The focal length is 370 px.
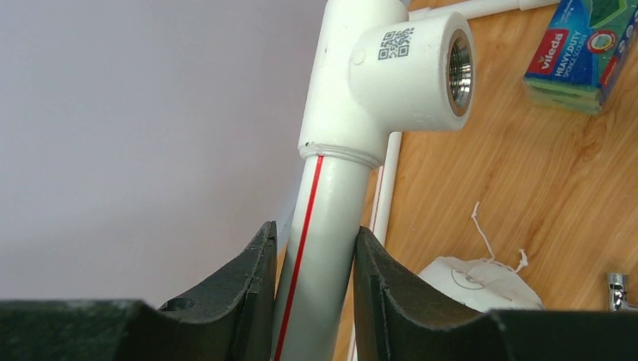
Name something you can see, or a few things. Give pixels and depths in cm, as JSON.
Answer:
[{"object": "tee fitting", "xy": [398, 65], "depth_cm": 11.1}, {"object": "raised white pipe", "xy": [315, 264], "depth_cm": 12.2}, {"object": "sponge pack", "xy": [588, 49], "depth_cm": 38.1}]

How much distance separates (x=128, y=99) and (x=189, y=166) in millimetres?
121

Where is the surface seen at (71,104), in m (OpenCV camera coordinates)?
(-0.270, -0.083, 0.407)

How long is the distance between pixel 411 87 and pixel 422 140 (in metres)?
0.456

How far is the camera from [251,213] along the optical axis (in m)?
0.632

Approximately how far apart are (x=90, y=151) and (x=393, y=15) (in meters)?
0.423

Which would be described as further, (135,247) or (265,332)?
(135,247)

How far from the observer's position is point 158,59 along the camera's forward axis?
1.461 feet

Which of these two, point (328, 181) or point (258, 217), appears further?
point (258, 217)

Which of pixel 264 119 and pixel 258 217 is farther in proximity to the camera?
pixel 258 217

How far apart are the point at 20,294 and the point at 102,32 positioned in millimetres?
327

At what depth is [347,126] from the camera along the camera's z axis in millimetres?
122

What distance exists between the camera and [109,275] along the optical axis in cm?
50.9

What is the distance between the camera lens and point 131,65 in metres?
0.429

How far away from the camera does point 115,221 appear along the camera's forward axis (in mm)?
486

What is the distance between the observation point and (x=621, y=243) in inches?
14.77

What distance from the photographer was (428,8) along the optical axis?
58.1cm

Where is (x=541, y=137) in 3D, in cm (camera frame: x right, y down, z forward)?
(26.9, -5.2, 44.7)
